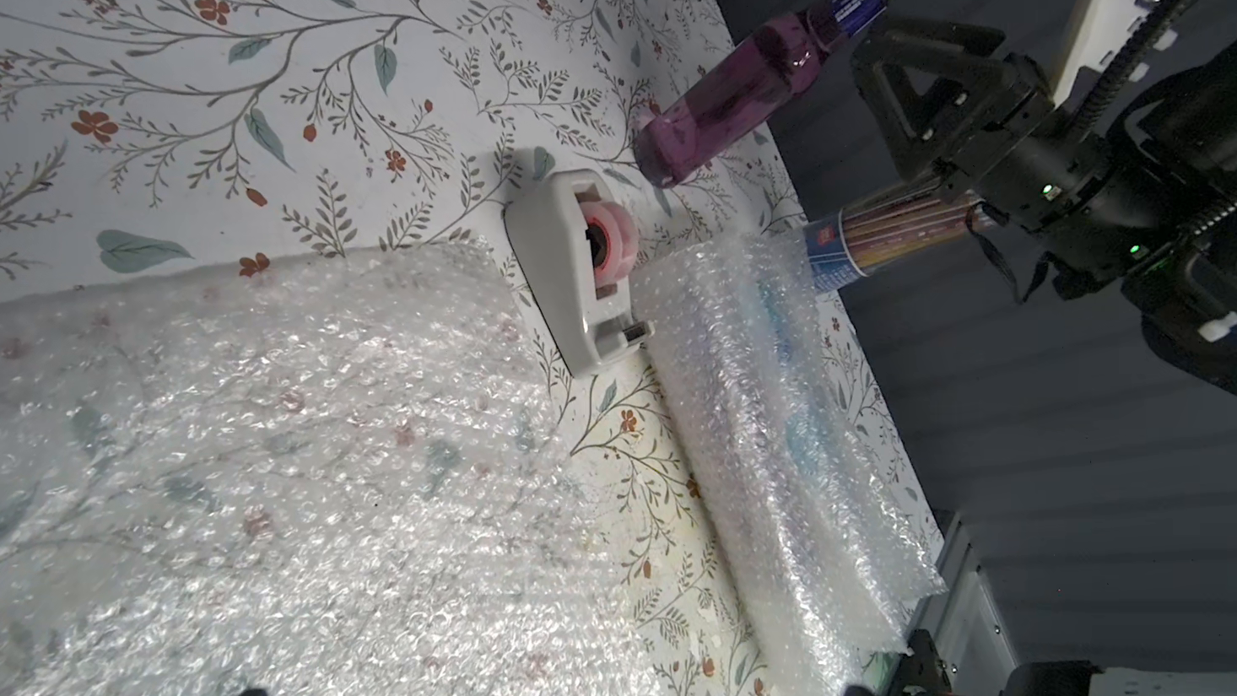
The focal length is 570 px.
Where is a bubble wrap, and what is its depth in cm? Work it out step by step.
Location: (830, 568)
Endpoints: (702, 244), (864, 651)
Apparent size = sqrt((864 - 702)^2 + (651 - 244)^2) = 438 px
Physical size: about 28.5 cm
Depth = focal length * physical size / apparent size = 570 * 28.5 / 438 = 37.1 cm
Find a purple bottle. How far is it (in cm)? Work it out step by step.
Location: (774, 65)
Endpoints: (757, 29), (803, 90)
Apparent size = sqrt((803 - 757)^2 + (90 - 29)^2) = 76 px
Physical size: about 5.1 cm
Depth = focal length * physical size / apparent size = 570 * 5.1 / 76 = 38.2 cm
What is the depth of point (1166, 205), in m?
0.311
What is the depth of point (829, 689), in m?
0.393
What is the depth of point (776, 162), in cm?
64.4
